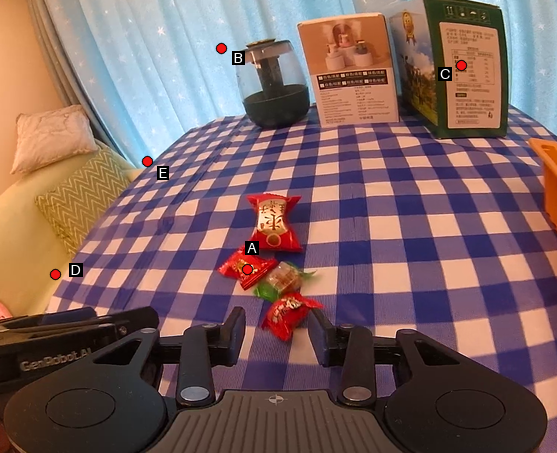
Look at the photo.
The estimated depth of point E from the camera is 1.208 meters.
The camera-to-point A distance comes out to 0.214 meters.
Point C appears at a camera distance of 0.254 meters.
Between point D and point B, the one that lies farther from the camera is point D.
